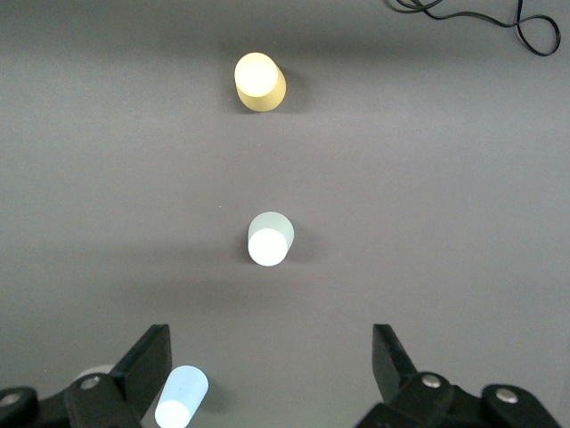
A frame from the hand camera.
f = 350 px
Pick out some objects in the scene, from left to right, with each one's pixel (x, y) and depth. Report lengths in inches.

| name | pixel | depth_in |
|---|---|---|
| light blue cylinder | [185, 388] | 22.6 |
| yellow cylinder | [260, 83] | 17.8 |
| light blue cylinder | [271, 234] | 18.6 |

